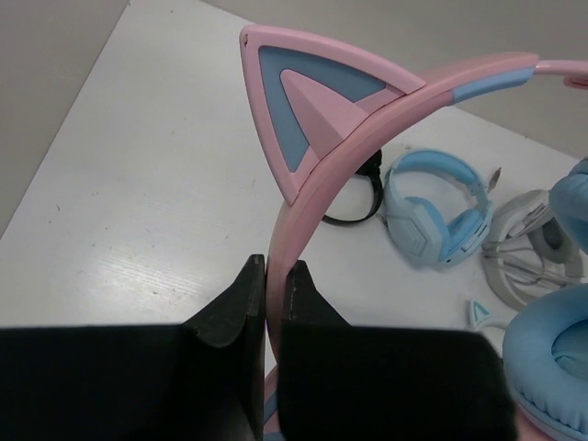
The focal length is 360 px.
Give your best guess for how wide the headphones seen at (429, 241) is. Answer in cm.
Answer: 18.2 centimeters
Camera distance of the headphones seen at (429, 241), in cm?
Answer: 55.3 centimeters
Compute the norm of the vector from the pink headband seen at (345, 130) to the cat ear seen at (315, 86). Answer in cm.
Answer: 1.5 centimeters
